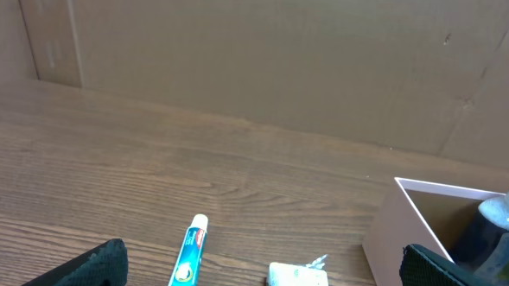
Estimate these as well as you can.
<question>How far away is the bottle seen at (496, 250) from the hand's fingertips? Report lengths in centimeters. Just the number.</question>
<answer>30.0</answer>
